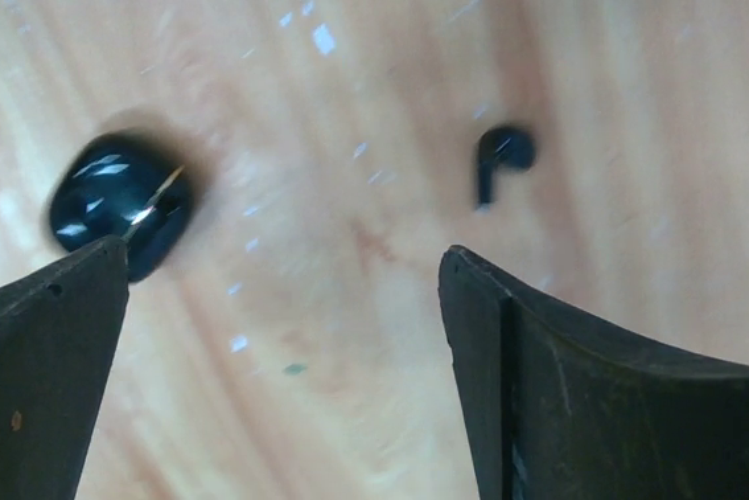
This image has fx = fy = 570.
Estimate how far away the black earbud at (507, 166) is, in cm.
16.9
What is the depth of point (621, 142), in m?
0.180
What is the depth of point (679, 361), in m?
0.067
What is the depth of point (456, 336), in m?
0.132
